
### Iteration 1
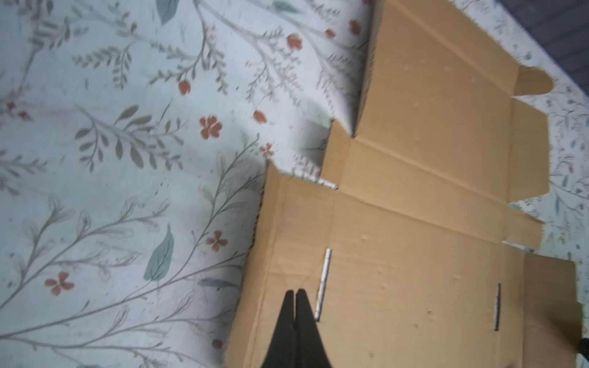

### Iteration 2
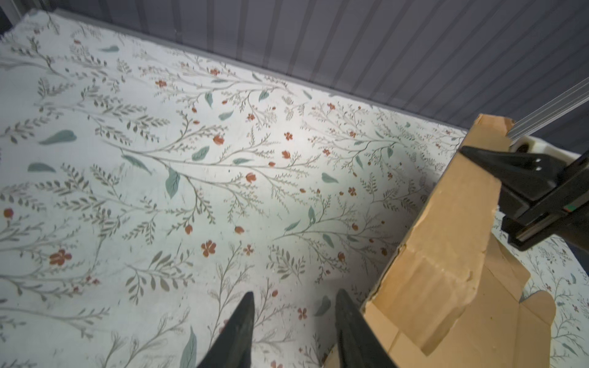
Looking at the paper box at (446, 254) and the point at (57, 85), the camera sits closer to the paper box at (446, 254).
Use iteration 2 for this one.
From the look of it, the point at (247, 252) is 25 cm from the camera.
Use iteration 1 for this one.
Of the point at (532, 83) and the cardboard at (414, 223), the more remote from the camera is the point at (532, 83).
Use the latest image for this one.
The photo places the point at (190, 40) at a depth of 41 cm.
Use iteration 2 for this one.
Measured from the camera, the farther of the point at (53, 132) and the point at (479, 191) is the point at (53, 132).
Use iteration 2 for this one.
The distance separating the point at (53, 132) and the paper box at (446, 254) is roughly 41 cm.
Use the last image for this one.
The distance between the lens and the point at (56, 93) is 26 cm.
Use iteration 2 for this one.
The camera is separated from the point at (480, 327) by 31 cm.
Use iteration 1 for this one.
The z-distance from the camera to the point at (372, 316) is 20 cm.
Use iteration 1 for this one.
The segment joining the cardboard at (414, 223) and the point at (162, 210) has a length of 24 cm.
